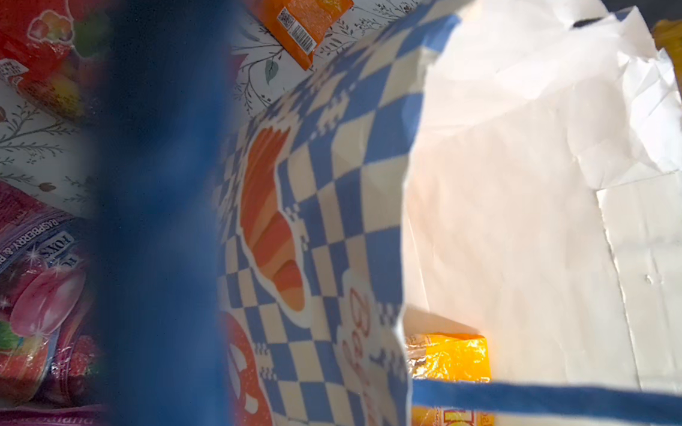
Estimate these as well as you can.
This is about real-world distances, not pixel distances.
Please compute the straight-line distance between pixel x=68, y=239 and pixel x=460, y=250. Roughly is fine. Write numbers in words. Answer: two hundred eighty-six millimetres
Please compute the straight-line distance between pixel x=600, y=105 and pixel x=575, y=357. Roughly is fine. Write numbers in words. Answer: one hundred forty-one millimetres
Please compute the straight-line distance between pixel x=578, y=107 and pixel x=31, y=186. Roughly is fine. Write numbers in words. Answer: three hundred ninety millimetres
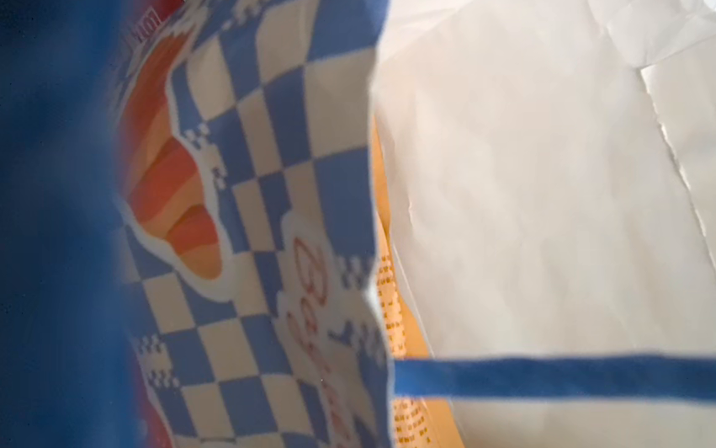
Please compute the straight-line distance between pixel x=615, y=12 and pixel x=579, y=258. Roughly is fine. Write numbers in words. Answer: one hundred nine millimetres
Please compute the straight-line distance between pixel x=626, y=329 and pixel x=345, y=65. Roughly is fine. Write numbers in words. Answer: two hundred thirty-two millimetres
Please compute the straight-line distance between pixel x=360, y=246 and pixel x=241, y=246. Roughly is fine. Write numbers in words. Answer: thirty-six millimetres
